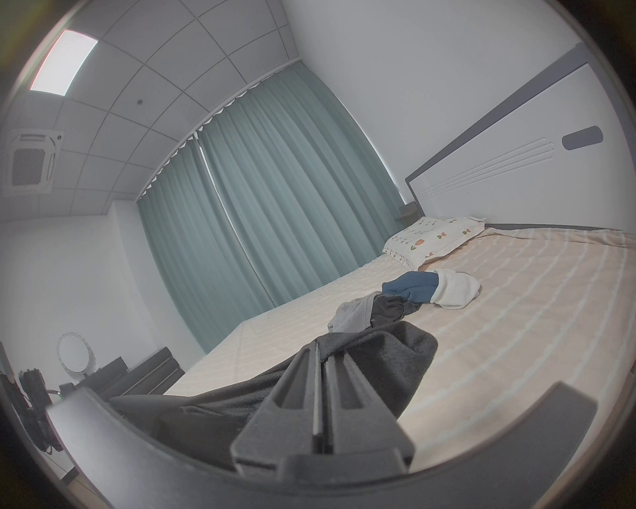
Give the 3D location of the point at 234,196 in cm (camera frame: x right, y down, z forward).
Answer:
(-91.3, -64.3, 172.1)

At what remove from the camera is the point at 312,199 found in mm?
1634

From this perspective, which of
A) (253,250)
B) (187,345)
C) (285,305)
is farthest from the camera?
(187,345)

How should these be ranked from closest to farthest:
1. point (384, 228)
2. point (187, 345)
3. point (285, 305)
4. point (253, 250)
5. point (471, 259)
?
point (471, 259) < point (285, 305) < point (384, 228) < point (253, 250) < point (187, 345)

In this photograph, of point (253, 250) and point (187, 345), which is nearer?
point (253, 250)

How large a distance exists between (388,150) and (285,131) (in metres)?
1.088

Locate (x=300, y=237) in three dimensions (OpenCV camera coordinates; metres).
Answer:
(-0.172, -0.179, 1.698)

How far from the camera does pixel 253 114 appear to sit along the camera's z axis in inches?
61.89

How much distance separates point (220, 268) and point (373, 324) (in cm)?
189.5

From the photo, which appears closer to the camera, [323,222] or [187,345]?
[323,222]

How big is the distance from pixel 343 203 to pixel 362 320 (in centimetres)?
133.2

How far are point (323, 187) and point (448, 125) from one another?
1195 millimetres

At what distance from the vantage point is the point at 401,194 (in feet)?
4.943

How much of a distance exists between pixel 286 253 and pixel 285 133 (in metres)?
1.280

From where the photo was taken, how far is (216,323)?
1.978 meters

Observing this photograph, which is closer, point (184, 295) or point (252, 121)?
point (252, 121)

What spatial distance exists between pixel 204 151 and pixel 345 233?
2.011 m

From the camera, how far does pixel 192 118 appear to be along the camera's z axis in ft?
4.869

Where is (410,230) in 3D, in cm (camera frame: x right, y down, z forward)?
(65.9, -17.4, 111.9)

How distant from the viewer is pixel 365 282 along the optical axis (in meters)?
0.968

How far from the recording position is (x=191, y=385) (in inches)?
25.83

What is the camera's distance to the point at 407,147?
98.5 cm

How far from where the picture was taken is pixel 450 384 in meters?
0.215
